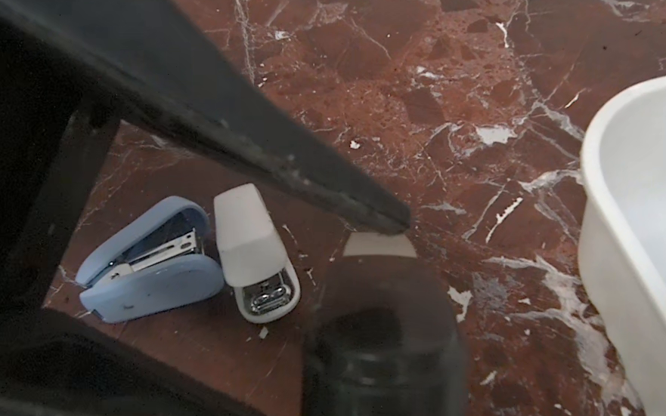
Input: Work out how far the spot at (x=222, y=341) is from the camera's viewpoint. Report lengths in meters. Number only.
Output: 0.232
Input: How much farther from the viewer is the spot at (x=526, y=29) than the spot at (x=144, y=260) (meters)? Number only.
Output: 0.091
Input: From where the camera sits, does the spot at (x=603, y=192) lie nearer than the spot at (x=592, y=70)?
Output: yep
Input: How much distance lies between the spot at (x=222, y=341) and the spot at (x=603, y=192), point to point (meters)? Number only.
Output: 0.166
Input: Where along the depth axis is the spot at (x=330, y=64), counting from the camera (meters)? Number only.
Output: 0.340
Input: If you stretched a string from the spot at (x=144, y=260) straight to the spot at (x=330, y=64), how long would it be (meters)? Number only.
Output: 0.171
